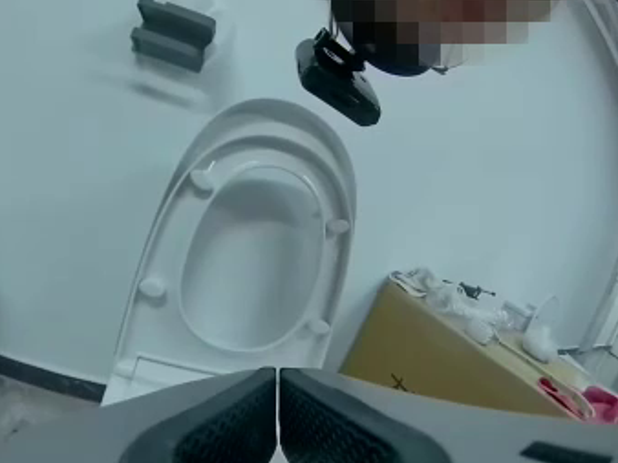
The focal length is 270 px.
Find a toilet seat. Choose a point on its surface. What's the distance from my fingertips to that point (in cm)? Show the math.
Where the fingertips would meet: pixel (296, 358), depth: about 11.0 cm
Toilet seat: pixel (244, 264), depth: about 52.9 cm
Ahead = object depth - fingertip depth = 52.9 - 11.0 = 41.9 cm
Right of the fingertips: about -7.3 cm
Down from the fingertips: about 0.9 cm
Total distance = sqrt(ahead^2 + right^2 + down^2) = sqrt(41.9^2 + (-7.3)^2 + 0.9^2) = 42.5 cm
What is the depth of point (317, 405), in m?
0.079
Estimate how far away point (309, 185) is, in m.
0.491
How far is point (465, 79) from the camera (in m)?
0.761
